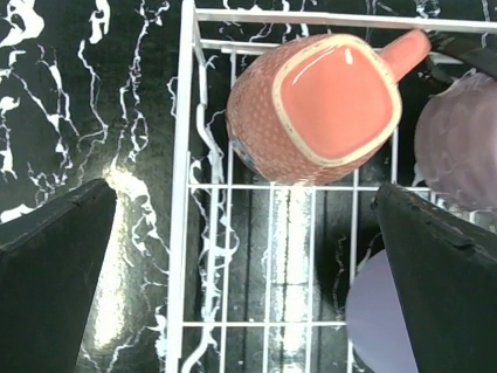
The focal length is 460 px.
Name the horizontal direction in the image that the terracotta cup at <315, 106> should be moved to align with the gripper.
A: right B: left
B
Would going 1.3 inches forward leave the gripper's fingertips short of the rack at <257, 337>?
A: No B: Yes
A
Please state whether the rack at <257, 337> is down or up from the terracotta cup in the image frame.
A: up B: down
B
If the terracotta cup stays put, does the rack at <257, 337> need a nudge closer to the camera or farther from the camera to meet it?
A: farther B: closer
B
